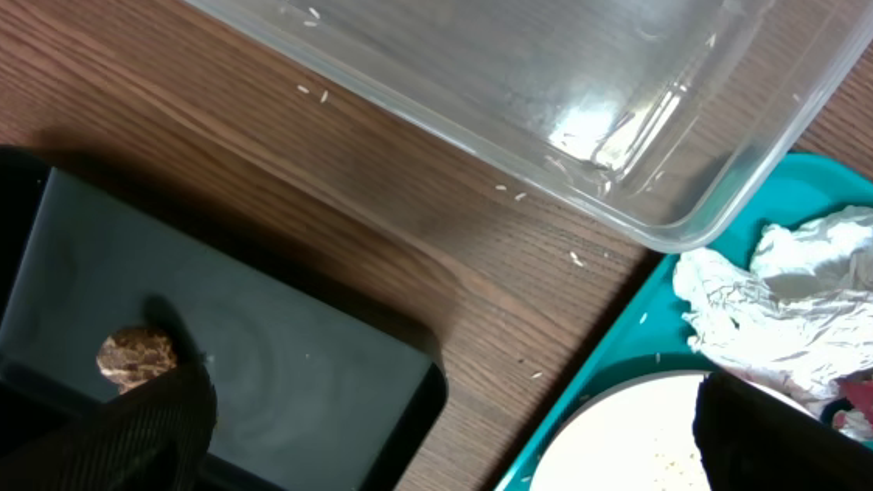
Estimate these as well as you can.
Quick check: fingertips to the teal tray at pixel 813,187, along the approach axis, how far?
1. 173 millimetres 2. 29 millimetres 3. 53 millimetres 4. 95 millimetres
1. 173 millimetres
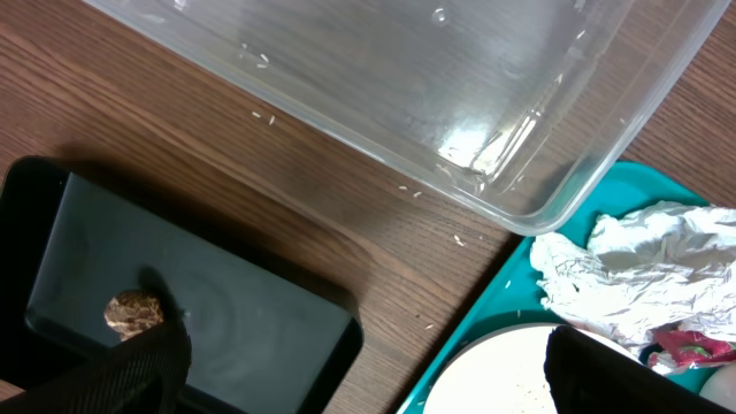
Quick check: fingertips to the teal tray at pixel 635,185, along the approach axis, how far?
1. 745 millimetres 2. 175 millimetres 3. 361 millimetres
2. 175 millimetres
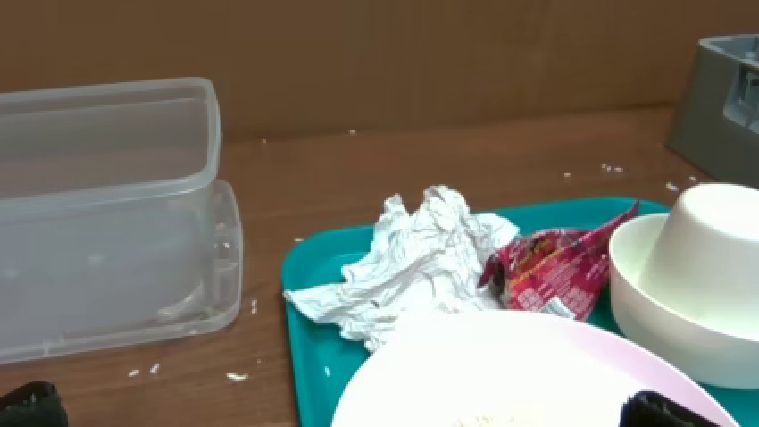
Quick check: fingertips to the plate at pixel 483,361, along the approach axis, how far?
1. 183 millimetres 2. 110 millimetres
1. 183 millimetres
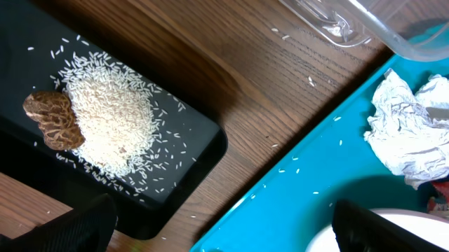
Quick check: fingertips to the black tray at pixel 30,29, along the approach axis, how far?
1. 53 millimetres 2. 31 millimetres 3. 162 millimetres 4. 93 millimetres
3. 162 millimetres
